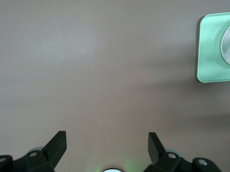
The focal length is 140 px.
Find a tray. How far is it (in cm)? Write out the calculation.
Pixel: (212, 53)
Opposite edges: (213, 14), (213, 82)
Size in the image = 82 − 14 = 68 px
Actual size ≈ 26.7 cm
Distance from the camera = focal length × actual size ÷ size in the image = 140 × 26.7 ÷ 68 = 55.0 cm
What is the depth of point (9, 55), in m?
0.575
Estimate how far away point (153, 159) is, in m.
0.127
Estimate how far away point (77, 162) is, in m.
0.695
